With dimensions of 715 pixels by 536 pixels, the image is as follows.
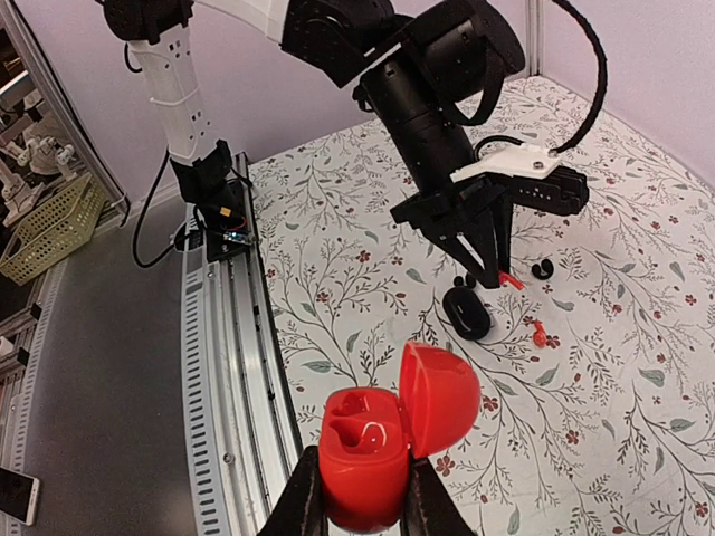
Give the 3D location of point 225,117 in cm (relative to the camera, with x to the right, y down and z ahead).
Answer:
(-27.1, -30.0, 70.2)

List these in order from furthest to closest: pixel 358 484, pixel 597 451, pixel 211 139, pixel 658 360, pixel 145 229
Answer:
pixel 145 229, pixel 211 139, pixel 658 360, pixel 597 451, pixel 358 484

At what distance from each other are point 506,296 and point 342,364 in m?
0.20

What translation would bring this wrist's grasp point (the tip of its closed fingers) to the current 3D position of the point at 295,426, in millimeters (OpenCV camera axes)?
(-66, 112, 271)

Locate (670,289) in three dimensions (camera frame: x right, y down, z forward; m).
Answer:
(0.375, 0.029, 0.351)

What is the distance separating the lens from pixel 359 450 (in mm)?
77

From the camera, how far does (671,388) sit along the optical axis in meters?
0.28

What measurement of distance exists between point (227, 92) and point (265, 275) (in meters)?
0.41

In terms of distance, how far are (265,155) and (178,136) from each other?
13.80 inches

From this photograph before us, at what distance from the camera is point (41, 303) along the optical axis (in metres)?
0.61

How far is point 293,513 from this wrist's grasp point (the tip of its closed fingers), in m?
0.03

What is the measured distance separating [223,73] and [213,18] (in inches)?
4.43

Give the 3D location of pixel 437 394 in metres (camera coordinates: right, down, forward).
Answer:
(0.018, 0.029, 0.080)

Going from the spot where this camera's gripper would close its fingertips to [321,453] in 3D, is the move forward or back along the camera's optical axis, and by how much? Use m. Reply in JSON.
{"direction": "back", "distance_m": 0.018}

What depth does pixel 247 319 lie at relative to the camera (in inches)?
18.30

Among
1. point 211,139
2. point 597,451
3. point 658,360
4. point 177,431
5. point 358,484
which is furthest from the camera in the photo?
point 211,139

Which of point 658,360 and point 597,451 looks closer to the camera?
point 597,451

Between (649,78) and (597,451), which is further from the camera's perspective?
(649,78)

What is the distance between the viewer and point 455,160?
10.72 inches

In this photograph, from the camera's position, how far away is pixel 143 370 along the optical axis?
44.4 centimetres

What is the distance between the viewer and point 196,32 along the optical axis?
564 millimetres

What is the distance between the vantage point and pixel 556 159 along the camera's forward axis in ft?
0.73

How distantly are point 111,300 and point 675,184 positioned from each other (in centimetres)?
95.0

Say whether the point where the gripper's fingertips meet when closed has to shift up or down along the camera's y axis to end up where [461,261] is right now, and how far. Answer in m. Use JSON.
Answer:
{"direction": "up", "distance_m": 0.056}

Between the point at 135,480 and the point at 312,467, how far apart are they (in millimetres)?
413

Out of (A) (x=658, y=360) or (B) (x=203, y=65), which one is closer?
(A) (x=658, y=360)

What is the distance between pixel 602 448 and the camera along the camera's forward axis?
0.896ft
